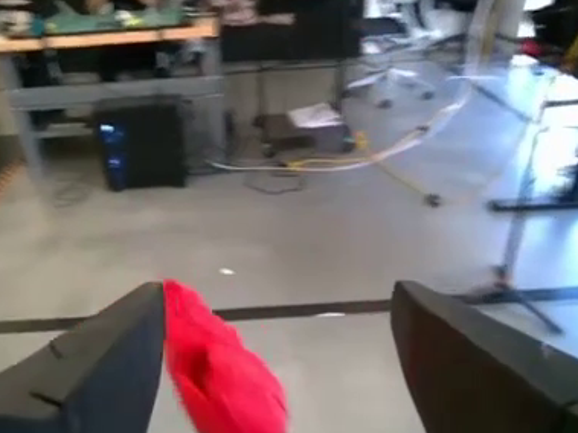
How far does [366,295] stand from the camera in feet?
6.45

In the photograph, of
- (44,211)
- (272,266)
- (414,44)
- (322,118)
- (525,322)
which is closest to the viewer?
(525,322)

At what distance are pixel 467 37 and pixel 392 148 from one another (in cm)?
169.8

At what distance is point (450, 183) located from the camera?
2.73 metres

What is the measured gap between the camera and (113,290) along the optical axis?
1.97 m

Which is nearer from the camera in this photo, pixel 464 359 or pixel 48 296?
pixel 464 359

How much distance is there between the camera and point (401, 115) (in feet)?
11.80

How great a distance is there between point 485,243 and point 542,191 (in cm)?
62.0

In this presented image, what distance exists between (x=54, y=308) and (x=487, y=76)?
379.1 centimetres

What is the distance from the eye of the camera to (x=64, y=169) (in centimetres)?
295.0

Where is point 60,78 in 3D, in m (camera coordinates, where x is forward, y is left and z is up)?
(2.622, 1.268, 0.766)

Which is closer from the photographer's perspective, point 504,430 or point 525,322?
point 504,430

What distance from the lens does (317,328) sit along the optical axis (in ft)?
5.91

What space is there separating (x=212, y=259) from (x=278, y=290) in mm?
360

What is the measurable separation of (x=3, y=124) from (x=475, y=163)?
3371mm

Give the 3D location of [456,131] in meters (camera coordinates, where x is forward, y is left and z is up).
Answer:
(3.307, -1.061, 0.541)

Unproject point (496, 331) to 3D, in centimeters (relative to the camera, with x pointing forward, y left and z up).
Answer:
(8.2, -3.3, -1.8)

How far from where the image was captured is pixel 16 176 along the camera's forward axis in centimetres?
287.4

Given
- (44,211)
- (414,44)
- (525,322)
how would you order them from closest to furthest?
(525,322) → (44,211) → (414,44)

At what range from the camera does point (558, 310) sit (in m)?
1.89

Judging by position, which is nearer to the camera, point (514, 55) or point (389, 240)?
point (389, 240)

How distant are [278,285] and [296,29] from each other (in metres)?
1.80

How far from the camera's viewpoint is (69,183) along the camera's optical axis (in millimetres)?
2791
